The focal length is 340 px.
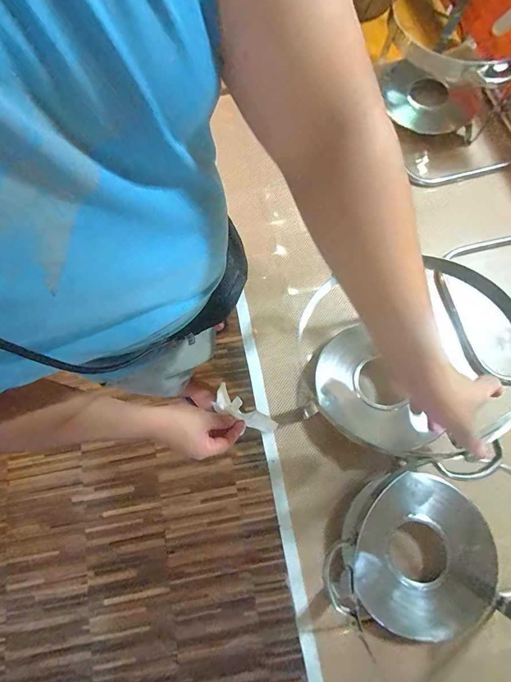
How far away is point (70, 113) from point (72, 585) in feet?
4.933

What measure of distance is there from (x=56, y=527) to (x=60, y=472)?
19.4cm

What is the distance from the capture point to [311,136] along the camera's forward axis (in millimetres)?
279

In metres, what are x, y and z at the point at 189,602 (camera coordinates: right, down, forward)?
(-0.239, 0.936, 1.178)

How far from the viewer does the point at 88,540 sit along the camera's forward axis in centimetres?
119.5

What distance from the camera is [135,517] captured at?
49.54 inches

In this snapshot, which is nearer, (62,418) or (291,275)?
(62,418)

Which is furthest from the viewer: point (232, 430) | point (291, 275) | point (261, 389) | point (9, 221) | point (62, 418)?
point (291, 275)

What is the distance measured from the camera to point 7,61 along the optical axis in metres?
0.152

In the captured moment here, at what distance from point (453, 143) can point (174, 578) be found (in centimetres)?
160.3

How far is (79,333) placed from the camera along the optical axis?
27.4cm

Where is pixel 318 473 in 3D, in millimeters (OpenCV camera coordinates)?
(116, 247, 627)

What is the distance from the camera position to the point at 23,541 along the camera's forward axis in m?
1.194

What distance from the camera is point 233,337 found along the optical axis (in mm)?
1488

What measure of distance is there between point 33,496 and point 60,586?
1.084ft

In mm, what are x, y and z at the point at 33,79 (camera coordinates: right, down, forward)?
(-109, -128, 162)

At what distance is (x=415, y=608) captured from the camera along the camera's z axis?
52.6 centimetres

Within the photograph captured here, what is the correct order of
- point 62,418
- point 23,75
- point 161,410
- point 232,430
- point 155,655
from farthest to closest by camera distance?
point 155,655 > point 232,430 > point 161,410 > point 62,418 > point 23,75

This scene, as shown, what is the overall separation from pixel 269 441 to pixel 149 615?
101.3 cm

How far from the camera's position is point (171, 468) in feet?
4.338

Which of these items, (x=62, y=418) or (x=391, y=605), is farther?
(x=391, y=605)

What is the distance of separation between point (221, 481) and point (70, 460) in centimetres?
59.9

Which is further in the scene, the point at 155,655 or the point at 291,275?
the point at 155,655
